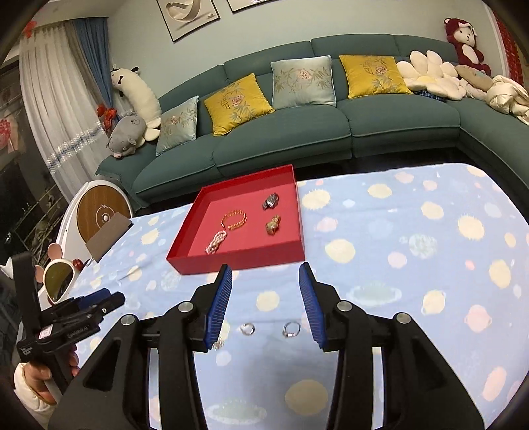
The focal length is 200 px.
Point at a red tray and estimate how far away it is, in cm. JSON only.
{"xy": [188, 248], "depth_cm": 40.3}
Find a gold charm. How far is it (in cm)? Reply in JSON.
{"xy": [272, 226], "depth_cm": 36.8}
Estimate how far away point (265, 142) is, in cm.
93.1
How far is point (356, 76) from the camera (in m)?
0.960
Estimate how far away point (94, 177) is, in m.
1.229
